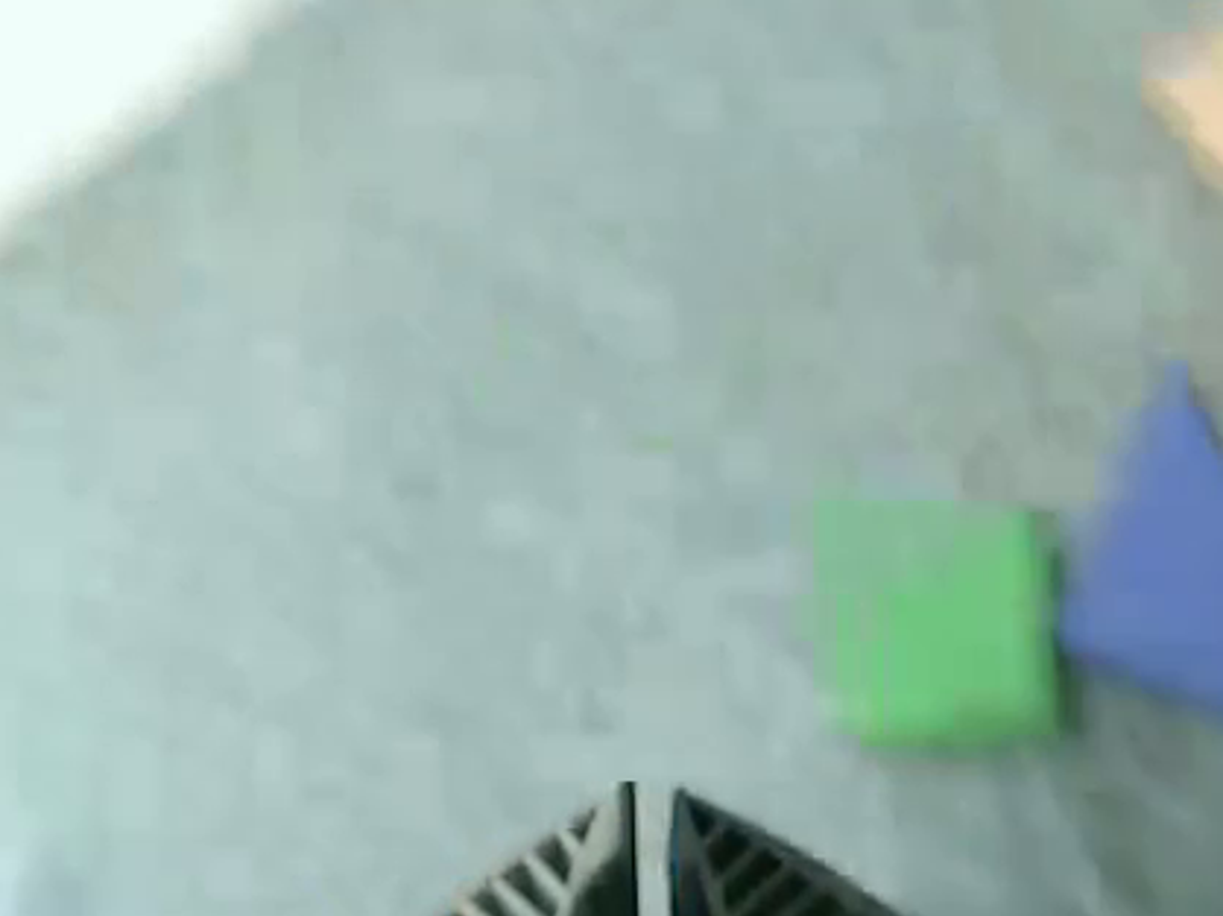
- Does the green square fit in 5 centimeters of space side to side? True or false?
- true
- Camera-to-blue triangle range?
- roughly 20 centimeters
